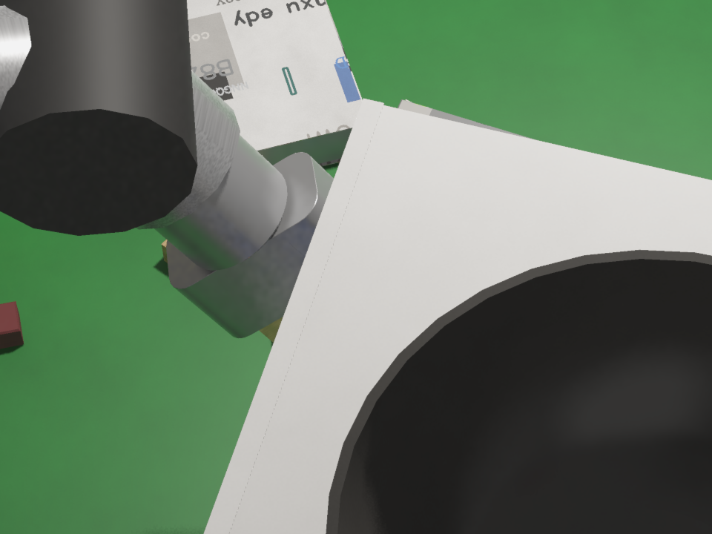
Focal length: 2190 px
pixel x=29, y=62 depth (from camera) ... 975 millimetres
distant one of pixel x=249, y=179, pixel x=616, y=216 ... pixel x=249, y=179
farthest of pixel x=357, y=488 and pixel x=289, y=114 ... pixel x=289, y=114
